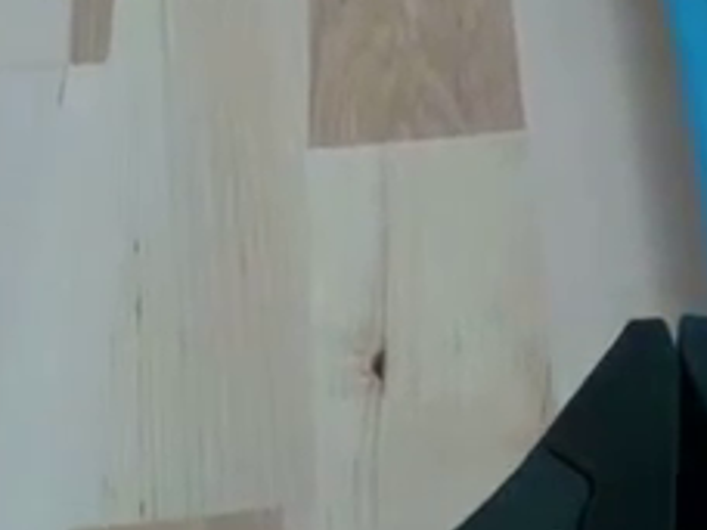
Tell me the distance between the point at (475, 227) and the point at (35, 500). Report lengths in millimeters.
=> 96 mm.
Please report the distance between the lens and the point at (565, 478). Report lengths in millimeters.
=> 68 mm.
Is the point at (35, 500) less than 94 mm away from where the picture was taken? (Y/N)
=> N.
